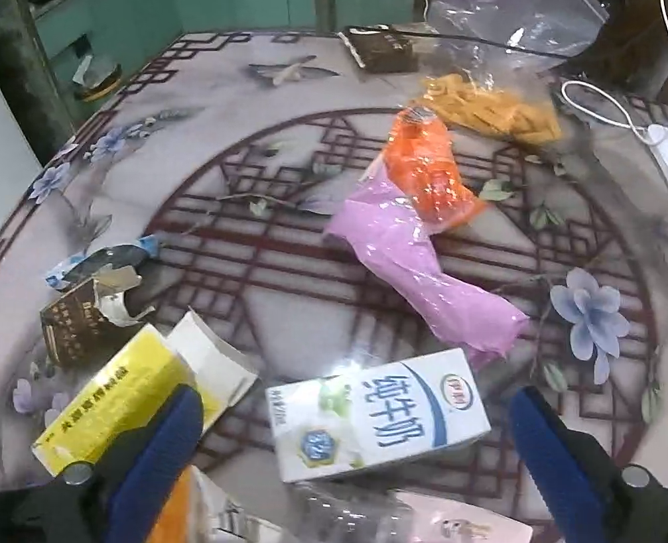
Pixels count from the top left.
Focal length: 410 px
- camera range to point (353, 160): 0.37 m
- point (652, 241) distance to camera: 0.30 m
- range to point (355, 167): 0.37 m
